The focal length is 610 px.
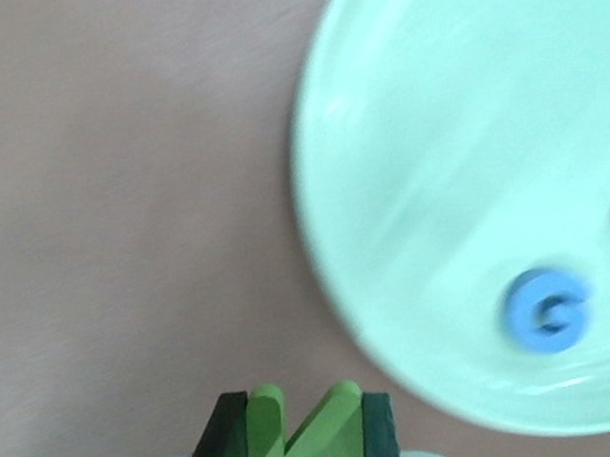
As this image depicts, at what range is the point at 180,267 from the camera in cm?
21.5

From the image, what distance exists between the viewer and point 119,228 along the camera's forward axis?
0.692 feet

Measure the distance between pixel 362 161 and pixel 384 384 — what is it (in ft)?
0.284

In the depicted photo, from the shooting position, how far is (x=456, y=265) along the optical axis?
216 millimetres

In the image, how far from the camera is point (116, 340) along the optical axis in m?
0.220

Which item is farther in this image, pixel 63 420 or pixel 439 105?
pixel 63 420

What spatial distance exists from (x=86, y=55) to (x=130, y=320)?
0.092 meters

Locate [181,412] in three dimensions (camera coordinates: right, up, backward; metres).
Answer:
(-0.045, -0.068, -0.228)

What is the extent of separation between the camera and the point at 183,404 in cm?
22.7

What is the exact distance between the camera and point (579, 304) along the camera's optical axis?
0.215m

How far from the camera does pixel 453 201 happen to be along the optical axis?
8.32 inches

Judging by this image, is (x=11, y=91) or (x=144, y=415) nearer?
(x=11, y=91)

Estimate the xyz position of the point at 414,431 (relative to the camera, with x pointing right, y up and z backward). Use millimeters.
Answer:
(43, -79, -235)

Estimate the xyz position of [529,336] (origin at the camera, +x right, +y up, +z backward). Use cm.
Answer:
(8.1, -3.9, -21.5)

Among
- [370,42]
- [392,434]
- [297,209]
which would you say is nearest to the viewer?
[392,434]

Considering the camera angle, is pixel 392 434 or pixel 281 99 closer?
pixel 392 434

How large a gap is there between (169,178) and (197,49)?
44 millimetres

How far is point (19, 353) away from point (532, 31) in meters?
0.211

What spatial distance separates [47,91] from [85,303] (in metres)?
0.073

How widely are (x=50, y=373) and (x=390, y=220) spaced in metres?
0.132

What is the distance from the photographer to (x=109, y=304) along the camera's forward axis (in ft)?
0.713

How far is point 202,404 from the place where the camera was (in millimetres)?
228

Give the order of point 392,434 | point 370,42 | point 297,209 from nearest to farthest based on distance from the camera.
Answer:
point 392,434, point 370,42, point 297,209
